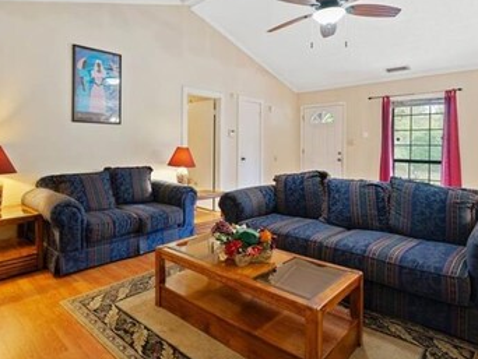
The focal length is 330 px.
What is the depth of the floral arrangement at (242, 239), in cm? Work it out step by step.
Opposite edges: (211, 236), (272, 251)
Physical size ≈ 37.5 cm
Size in the image = √((272 − 211)² + (251 − 236)²) = 63 px
Distance from the camera = focal length × physical size ÷ size in the image = 330 × 37.5 ÷ 63 = 196.4 cm
